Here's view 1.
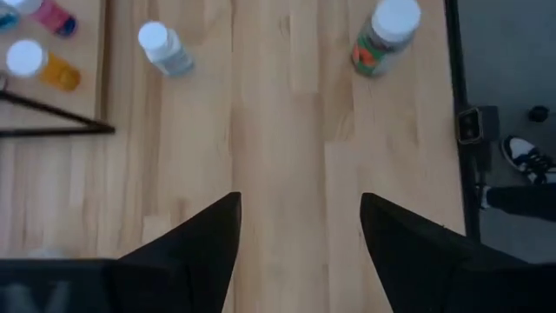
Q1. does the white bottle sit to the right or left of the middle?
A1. left

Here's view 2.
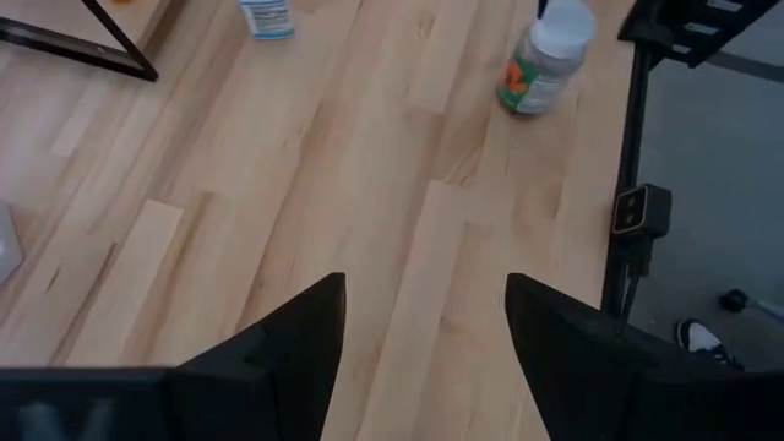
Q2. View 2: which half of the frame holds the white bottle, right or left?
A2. right

